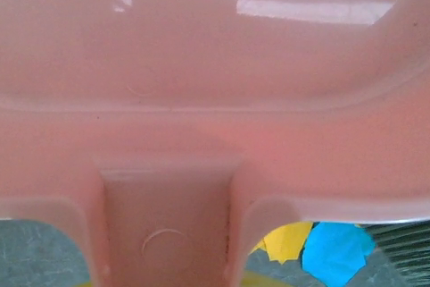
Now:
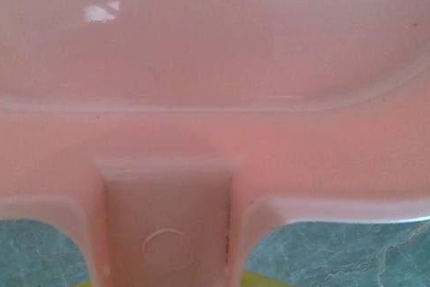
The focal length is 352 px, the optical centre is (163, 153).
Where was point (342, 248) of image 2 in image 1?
[291, 272]
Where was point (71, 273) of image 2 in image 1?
[38, 281]
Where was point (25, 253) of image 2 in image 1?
out of view
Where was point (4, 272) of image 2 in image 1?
out of view
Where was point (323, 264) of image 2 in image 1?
hidden
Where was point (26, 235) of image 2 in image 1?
out of view
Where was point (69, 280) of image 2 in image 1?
out of view
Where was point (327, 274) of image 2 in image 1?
out of view
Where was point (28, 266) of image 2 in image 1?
out of view
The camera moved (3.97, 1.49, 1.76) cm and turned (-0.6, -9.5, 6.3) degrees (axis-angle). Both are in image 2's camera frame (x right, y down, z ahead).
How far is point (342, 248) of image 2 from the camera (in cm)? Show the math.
In image 1: (291, 272)
Lens distortion: small
Corrected for the turn = (291, 272) rotated by (0.6, 9.5, -6.3) degrees = (375, 258)
Shift in x = 375 - 342 = 33 px
Pixels from centre = 375 - 163 = 212 px
Depth = (focal length * move right - pixels from centre * move ahead) / shift = (352 * 3.97 - 212 * 1.76) / 33 = (1397.44 - 373.12) / 33 = 1024.32 / 33 = 31.0 cm
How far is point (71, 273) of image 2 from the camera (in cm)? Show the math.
In image 1: (38, 281)
Lens distortion: small
Corrected for the turn = (38, 281) rotated by (0.6, 9.5, -6.3) degrees = (115, 281)
Shift in x = 115 - 71 = 44 px
Pixels from centre = 115 - 163 = -48 px
Depth = (focal length * move right - pixels from centre * move ahead) / shift = (352 * 3.97 - (-48) * 1.76) / 44 = (1397.44 - (-84.48)) / 44 = 1481.92 / 44 = 33.7 cm
